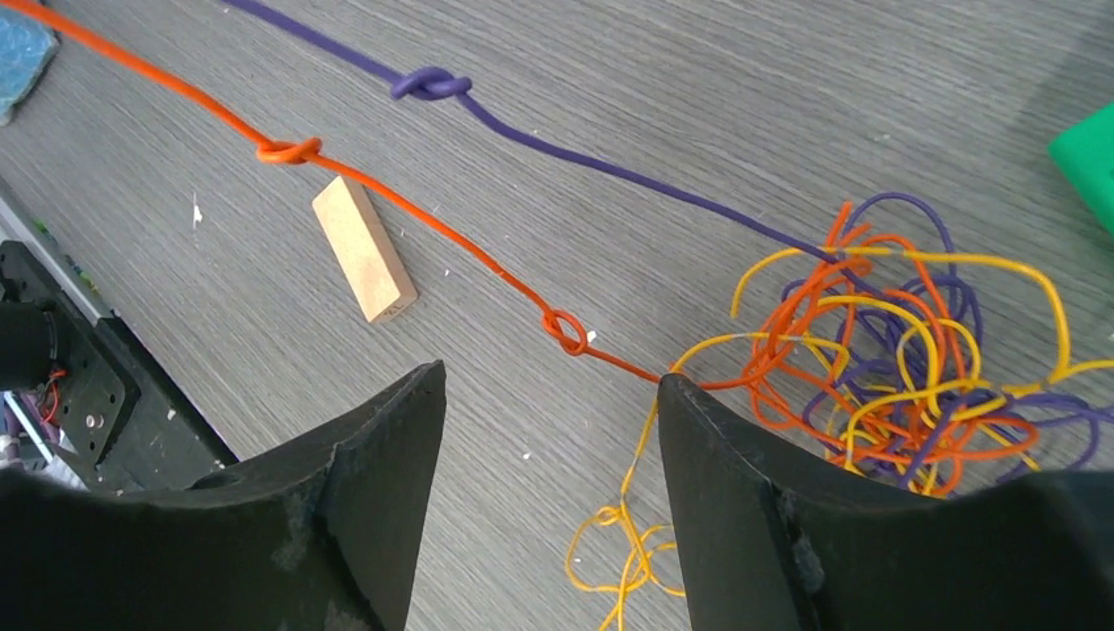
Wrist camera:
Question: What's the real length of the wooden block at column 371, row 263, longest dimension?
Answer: 77 mm

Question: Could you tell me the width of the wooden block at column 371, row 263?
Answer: 27 mm

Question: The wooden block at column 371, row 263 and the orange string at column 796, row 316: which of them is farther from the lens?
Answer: the wooden block

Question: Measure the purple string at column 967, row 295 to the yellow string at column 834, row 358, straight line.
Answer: 46 mm

